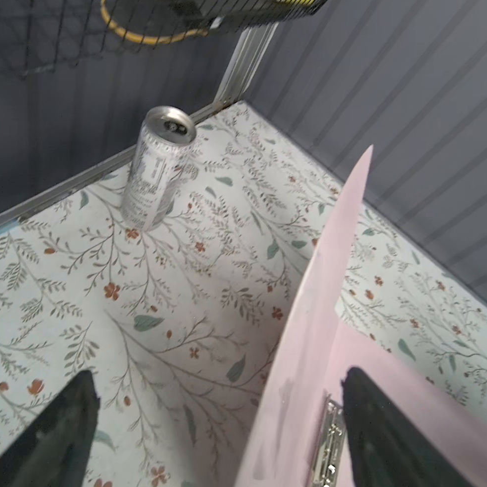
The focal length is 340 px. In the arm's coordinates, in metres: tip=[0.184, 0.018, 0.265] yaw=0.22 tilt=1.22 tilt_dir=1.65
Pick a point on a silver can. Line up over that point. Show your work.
Silver can: pixel (166, 136)
Going straight down, the gripper lands at: (99, 477)
Offset right in the image ≈ -0.006 m, ignoring height (the point only appears right of the landing spot because of the viewpoint)
Offset up in the image ≈ 0.239 m
Image right, in the arm's axes = (cos(yaw), sin(yaw)) = (cos(0.22), sin(0.22)) = (0.976, 0.218)
Image up, in the arm's axes = (-sin(yaw), cos(yaw)) = (-0.218, 0.976)
Move = offset right × image right + offset up × image up = -0.006 × (0.976, 0.218) + 0.239 × (-0.218, 0.976) = (-0.058, 0.232) m
Goal = tip + move = (0.184, 0.018) + (-0.058, 0.232) = (0.126, 0.250) m
Distance to move = √((-0.058)² + 0.232²) = 0.239 m
Lined up before moving (within 0.02 m)? 0.239 ≥ 0.02, so no
